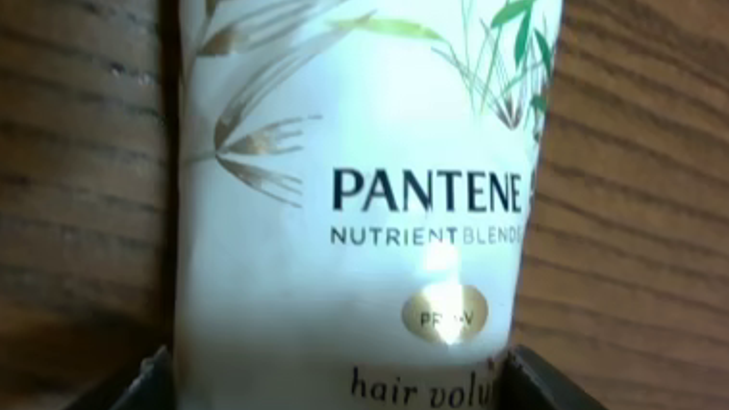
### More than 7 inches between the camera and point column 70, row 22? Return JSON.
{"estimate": false}

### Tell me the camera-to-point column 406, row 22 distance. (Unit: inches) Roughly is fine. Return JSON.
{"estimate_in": 3}

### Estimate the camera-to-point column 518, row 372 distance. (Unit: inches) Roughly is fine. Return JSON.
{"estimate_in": 3}

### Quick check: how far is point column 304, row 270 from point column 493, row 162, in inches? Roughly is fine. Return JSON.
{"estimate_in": 1}

